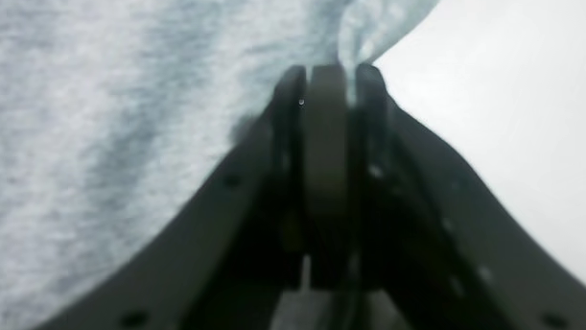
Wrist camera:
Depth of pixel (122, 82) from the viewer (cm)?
around 12.9 cm
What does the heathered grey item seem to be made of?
Soft knit fabric
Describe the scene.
A close-up shows dark gripper jaws meeting at the edge of a heathered grey piece of fabric. The fabric fills the left side and reaches up to the top, and a plain white surface lies to the right. The lower part of the view is dark and blurry.
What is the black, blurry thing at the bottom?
It looks like the robot's or hand-held device's gripper.
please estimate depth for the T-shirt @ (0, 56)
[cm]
around 13.7 cm
